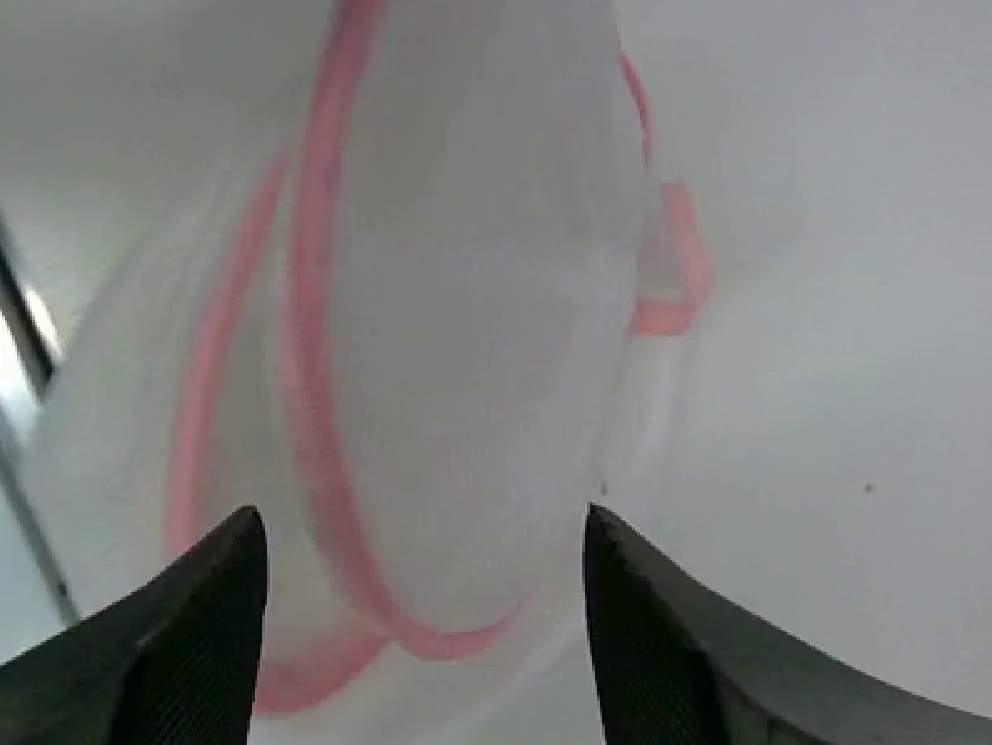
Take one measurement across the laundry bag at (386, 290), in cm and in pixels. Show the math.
True size ~ 15.3 cm
Endpoints: (211, 171), (643, 465)
Size in pixels = sqrt((643 - 211)**2 + (465 - 171)**2) = 523 px
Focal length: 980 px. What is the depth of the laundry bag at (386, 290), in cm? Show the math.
Depth = focal length * true size / size in pixels = 980 * 15.3 / 523 = 28.7 cm
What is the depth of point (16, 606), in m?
0.27
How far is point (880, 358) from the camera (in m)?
0.31
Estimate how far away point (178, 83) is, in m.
0.28
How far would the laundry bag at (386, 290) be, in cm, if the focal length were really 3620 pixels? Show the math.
Depth = focal length * true size / size in pixels = 3620 * 15.3 / 523 = 105.9 cm
